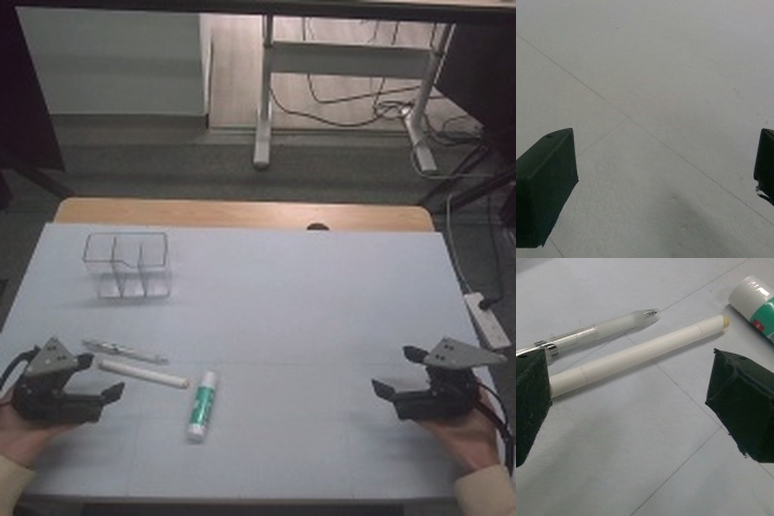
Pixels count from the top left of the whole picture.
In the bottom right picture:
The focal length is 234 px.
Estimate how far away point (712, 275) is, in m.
0.216
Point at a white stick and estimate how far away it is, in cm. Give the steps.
Pixel: (639, 353)
Endpoints: (635, 345), (642, 364)
Span in the image = √((642 - 635)² + (364 - 345)²) = 20 px
True span ≈ 1.3 cm
Distance from the camera = focal length · true span / span in the image = 234 · 1.3 / 20 = 15.2 cm
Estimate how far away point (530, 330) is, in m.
0.170
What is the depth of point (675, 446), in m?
0.136
